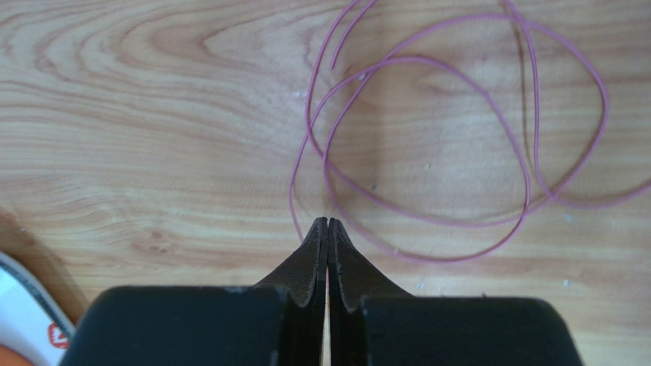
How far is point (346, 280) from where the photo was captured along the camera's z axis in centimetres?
8.0

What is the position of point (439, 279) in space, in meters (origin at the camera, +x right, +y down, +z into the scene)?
(0.057, 0.048, 0.170)

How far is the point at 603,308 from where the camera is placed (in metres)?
0.165

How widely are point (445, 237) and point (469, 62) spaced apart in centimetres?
7.9

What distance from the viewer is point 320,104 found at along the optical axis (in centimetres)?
13.1

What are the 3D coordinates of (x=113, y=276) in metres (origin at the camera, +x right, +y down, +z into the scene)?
(-0.136, 0.057, 0.206)

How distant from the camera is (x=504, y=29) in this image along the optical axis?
0.110 meters

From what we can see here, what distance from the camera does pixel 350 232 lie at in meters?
0.162

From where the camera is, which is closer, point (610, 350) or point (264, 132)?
point (264, 132)

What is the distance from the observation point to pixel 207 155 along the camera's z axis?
151mm

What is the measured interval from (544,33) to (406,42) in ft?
0.148

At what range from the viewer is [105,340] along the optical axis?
0.098 feet

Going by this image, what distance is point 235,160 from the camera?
0.492 feet

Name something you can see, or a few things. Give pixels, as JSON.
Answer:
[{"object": "thin purple cable", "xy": [527, 194]}]

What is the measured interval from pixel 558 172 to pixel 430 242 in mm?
61

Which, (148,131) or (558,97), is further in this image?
(148,131)

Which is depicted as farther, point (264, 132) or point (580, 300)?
point (580, 300)

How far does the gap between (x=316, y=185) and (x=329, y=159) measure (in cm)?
1.5
